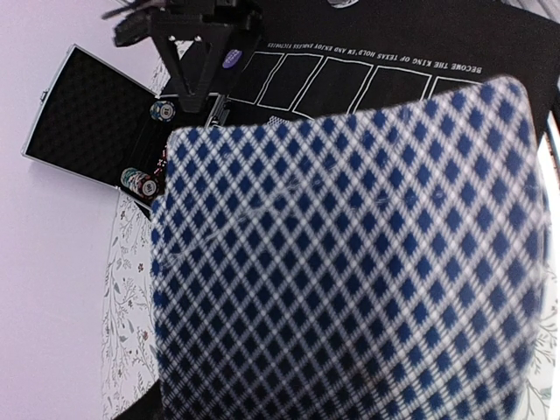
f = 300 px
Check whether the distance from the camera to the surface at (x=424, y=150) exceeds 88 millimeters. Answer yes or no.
No
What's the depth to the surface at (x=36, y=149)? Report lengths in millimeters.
370 millimeters
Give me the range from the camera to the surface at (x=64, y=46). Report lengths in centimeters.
47.1 centimeters
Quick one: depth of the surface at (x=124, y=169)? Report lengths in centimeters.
52.1 centimeters
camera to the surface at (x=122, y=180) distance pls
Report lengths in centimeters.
50.7 centimeters
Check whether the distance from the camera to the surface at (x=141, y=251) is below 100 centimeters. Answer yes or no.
Yes
